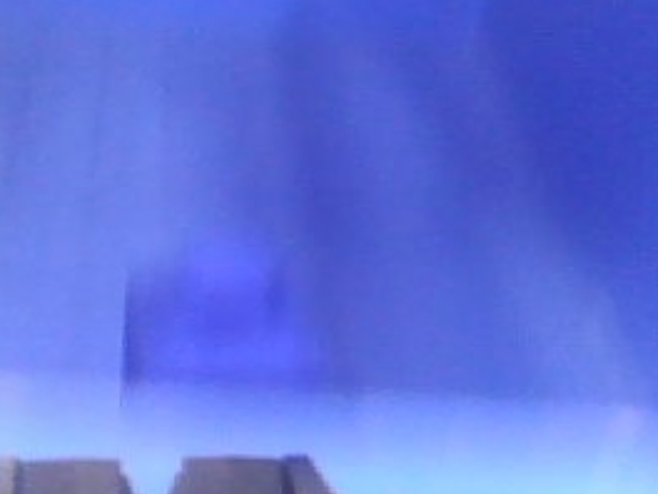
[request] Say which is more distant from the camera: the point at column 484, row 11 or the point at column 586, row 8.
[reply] The point at column 484, row 11
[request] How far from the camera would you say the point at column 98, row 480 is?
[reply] Approximately 10.0 cm
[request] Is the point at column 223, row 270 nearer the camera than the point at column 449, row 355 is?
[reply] Yes
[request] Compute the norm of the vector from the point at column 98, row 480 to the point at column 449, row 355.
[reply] Approximately 32.8 cm
